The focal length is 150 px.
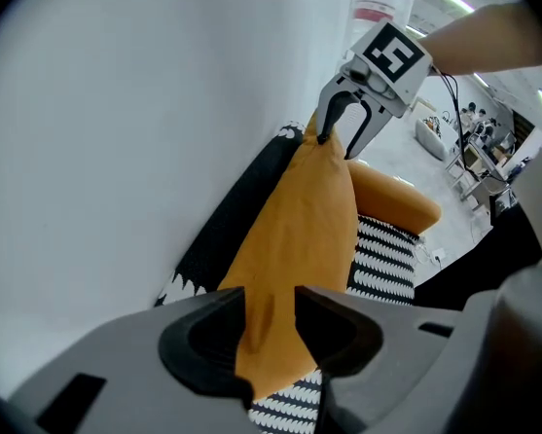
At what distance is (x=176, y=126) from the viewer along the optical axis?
11.8 centimetres

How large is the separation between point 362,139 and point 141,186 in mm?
283

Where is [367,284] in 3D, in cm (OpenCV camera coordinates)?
(32.2, 22.7, 41.5)

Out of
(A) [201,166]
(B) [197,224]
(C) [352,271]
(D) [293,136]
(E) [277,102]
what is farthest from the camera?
(C) [352,271]

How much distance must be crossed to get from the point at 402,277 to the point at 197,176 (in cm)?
72.0

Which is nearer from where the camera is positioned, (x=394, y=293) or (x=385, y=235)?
(x=394, y=293)

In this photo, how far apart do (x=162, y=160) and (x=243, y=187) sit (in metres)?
0.152

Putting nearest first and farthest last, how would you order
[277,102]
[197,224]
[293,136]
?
1. [197,224]
2. [277,102]
3. [293,136]

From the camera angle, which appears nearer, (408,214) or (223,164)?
(223,164)

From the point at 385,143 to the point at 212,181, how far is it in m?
2.623

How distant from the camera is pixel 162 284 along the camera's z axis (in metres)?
0.176

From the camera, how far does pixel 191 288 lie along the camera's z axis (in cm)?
17.2

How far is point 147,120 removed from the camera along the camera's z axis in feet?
0.288

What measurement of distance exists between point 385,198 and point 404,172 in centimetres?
170.6

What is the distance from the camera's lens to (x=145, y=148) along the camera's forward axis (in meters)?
0.099

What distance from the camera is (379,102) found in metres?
0.143

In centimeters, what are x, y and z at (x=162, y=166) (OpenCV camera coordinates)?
(-10.9, -5.1, 12.4)

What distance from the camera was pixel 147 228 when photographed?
0.431 feet

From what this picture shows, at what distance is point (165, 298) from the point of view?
15.7 cm

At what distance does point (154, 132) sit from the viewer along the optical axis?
3.92 inches

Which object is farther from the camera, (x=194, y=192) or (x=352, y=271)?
(x=352, y=271)

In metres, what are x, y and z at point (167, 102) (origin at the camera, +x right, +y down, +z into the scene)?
(-0.092, -0.103, 0.096)

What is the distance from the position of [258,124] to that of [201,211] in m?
0.197
